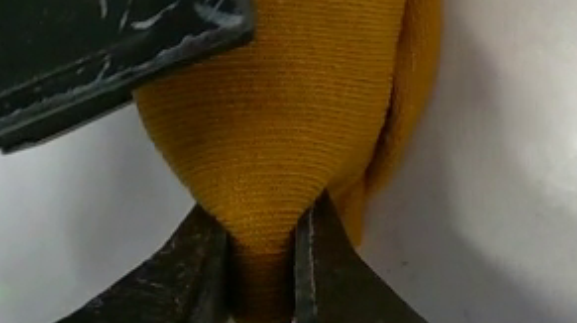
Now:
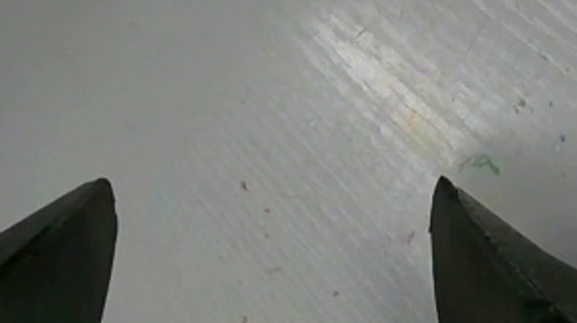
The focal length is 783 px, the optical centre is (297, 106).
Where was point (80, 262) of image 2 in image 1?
on the gripper
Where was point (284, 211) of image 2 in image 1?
out of view
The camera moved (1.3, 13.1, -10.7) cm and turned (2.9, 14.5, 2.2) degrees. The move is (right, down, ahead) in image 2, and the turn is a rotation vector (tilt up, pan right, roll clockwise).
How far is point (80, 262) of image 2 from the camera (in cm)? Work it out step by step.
Match in image 1: it moves with the camera, so can't triangulate
Depth by eye ≈ 12.6 cm
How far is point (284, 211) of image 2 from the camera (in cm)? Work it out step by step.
Match in image 1: out of view, so can't triangulate
Depth by eye ≈ 23.7 cm
